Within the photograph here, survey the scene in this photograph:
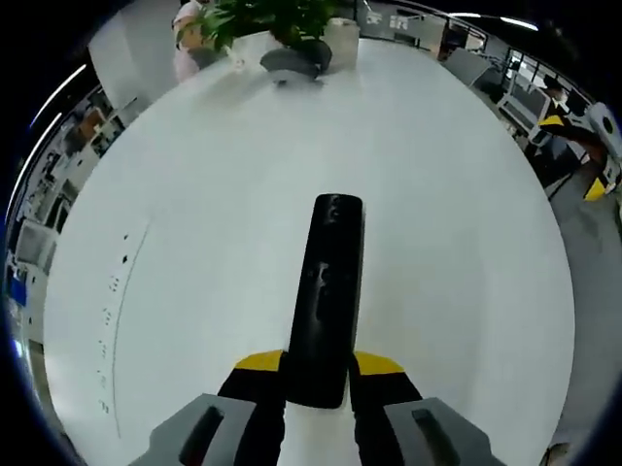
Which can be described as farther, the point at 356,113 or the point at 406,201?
the point at 356,113

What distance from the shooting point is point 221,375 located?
0.12m

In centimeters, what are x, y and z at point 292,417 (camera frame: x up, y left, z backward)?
(-11.5, 2.0, -10.5)

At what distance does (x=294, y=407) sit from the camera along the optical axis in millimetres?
108

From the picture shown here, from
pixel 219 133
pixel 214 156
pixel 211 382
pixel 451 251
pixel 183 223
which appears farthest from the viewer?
pixel 219 133

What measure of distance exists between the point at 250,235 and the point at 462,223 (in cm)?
19.2

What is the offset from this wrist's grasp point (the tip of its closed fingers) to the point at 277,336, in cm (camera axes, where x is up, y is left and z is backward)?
(-0.9, 2.8, -0.5)

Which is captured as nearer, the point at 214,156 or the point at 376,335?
the point at 376,335

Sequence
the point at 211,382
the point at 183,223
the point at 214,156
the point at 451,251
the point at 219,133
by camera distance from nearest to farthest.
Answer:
the point at 211,382, the point at 451,251, the point at 183,223, the point at 214,156, the point at 219,133

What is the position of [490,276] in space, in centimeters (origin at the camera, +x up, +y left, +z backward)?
(-2.4, -15.2, -13.8)

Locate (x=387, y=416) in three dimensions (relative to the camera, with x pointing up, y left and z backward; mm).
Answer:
(-56, -22, -50)

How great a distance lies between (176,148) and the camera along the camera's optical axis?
0.758 ft

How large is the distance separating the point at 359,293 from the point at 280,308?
5.5 cm

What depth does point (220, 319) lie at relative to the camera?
13.4cm

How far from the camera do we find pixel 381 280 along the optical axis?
0.469 feet

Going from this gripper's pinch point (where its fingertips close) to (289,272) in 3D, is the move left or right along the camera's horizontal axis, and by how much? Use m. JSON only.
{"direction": "left", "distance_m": 0.021}

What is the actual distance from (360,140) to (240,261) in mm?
180

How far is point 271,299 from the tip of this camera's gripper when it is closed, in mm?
40

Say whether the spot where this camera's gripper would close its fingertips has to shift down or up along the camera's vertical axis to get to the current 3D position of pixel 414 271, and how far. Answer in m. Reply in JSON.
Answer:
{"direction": "up", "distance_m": 0.034}

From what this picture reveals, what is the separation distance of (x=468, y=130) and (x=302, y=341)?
0.38m

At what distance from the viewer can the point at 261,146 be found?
208 mm

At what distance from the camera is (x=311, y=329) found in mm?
110

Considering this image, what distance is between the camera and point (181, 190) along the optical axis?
18.9cm

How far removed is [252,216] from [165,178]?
166 mm

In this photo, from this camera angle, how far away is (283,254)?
0.503 feet

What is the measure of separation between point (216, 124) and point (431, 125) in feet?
1.07

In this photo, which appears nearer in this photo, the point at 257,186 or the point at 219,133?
the point at 257,186
